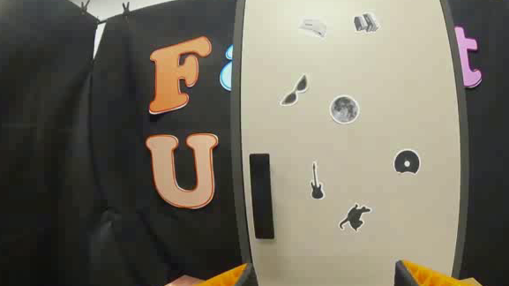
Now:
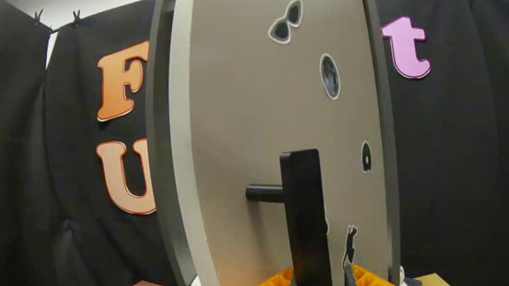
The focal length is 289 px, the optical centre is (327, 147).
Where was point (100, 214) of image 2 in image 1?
[143, 206]
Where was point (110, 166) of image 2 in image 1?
[160, 159]
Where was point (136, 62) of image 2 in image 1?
[191, 57]
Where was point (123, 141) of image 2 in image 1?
[176, 135]
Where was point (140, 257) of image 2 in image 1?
[183, 251]
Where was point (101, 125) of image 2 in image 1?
[153, 118]
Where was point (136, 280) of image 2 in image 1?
[176, 274]
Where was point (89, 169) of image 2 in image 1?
[137, 161]
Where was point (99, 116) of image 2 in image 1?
[151, 109]
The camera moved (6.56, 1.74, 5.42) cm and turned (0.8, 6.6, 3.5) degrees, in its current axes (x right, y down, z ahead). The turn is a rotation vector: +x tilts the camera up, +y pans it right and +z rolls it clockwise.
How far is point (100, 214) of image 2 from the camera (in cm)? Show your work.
In image 1: (143, 206)
Lens distortion: too large to triangulate
Depth: about 80.1 cm
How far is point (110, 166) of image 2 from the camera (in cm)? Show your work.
In image 1: (160, 159)
Lens distortion: too large to triangulate
Depth: about 80.8 cm
